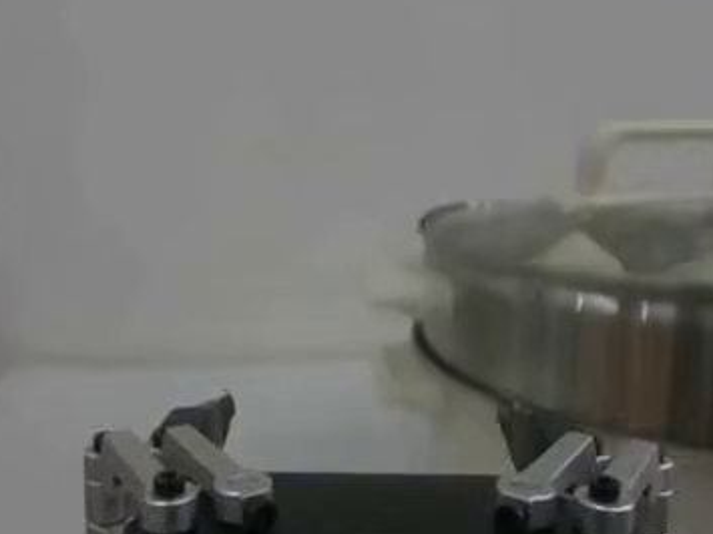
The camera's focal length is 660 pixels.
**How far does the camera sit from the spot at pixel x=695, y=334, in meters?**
0.303

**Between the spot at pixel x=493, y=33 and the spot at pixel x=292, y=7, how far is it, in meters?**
0.218

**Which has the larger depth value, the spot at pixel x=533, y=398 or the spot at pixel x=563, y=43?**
spot at pixel x=563, y=43

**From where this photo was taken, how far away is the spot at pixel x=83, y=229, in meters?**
0.725

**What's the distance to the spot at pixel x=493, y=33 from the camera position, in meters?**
0.711

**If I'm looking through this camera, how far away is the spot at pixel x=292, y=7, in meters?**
0.686

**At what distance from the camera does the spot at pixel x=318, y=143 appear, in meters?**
0.724

